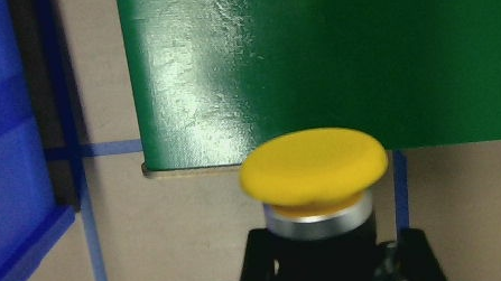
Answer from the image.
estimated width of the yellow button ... 44 mm
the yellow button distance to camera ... 148 mm
